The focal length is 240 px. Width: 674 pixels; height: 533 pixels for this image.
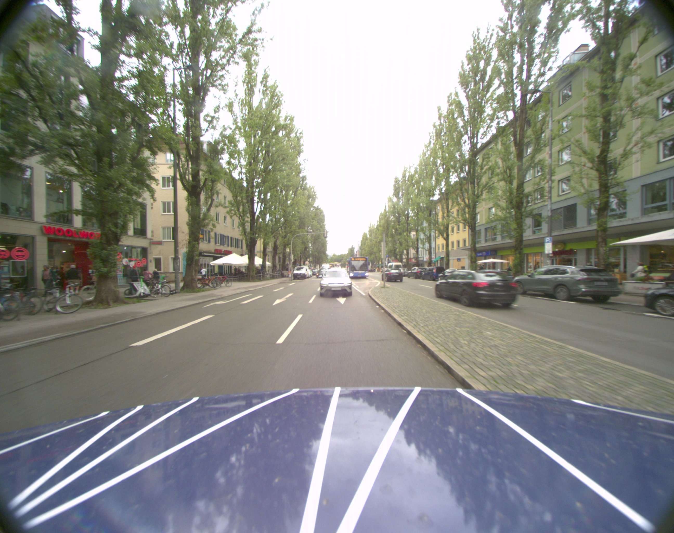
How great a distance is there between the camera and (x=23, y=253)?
12.9 metres

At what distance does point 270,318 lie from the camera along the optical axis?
8.04 m

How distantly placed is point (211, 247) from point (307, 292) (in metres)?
21.2

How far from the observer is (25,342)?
18.9ft

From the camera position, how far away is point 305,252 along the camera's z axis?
6174 cm

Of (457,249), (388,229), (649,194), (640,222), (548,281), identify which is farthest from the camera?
(388,229)

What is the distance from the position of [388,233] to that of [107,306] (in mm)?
73110

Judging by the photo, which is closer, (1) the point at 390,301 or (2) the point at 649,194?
(1) the point at 390,301

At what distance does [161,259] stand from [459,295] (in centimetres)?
3698

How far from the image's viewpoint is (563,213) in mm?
22716

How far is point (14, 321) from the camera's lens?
288 inches

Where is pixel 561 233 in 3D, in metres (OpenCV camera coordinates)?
(19.58, -3.11, 20.79)

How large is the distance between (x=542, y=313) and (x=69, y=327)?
15.6 metres

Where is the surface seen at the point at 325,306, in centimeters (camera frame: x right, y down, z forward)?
(-55, 164, 1043)

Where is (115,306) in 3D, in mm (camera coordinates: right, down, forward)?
(-10194, 1722, 10837)

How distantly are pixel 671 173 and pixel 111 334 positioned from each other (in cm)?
2997

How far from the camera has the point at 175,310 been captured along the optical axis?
10040 millimetres

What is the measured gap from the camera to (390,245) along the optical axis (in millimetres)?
62450

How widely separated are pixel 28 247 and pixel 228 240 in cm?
2259

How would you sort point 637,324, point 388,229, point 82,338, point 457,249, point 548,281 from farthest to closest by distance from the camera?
1. point 388,229
2. point 457,249
3. point 548,281
4. point 637,324
5. point 82,338

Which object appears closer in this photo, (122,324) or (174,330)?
(174,330)

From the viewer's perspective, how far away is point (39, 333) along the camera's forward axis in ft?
21.7

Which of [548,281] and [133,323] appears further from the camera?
[548,281]
